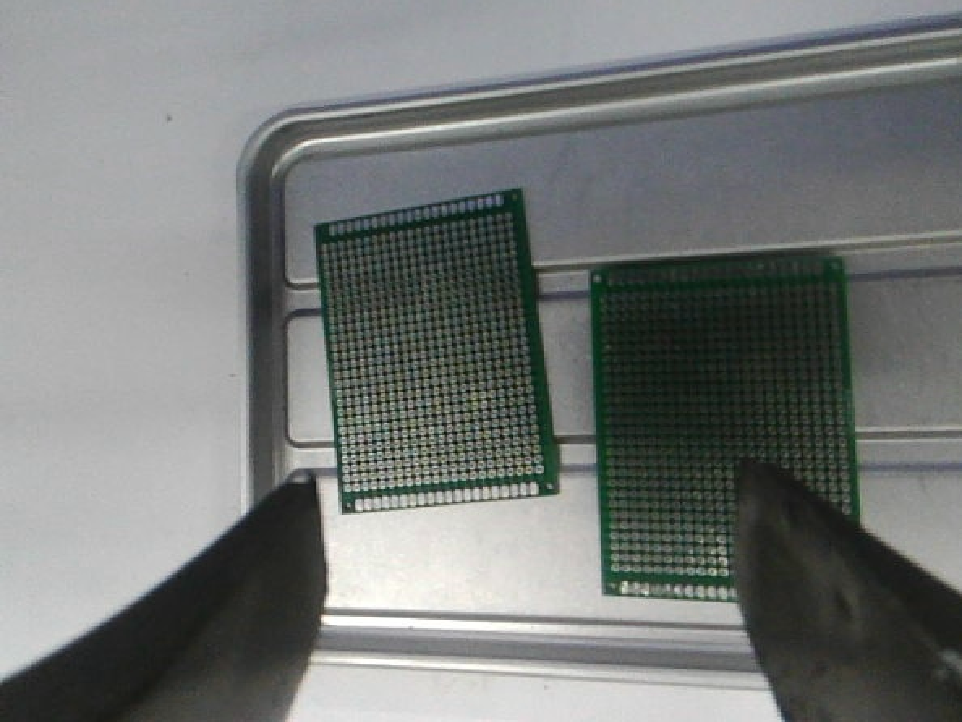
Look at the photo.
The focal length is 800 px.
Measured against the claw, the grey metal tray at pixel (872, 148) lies right.
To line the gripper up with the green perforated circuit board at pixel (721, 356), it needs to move 0.048 meters right.
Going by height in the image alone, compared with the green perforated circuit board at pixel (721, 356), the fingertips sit lower.
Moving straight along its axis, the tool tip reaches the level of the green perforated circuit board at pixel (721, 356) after 0.084 meters.
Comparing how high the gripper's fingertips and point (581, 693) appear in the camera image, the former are higher.
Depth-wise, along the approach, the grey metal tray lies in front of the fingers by 0.098 meters.
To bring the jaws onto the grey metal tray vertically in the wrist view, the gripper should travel 0.040 meters up.
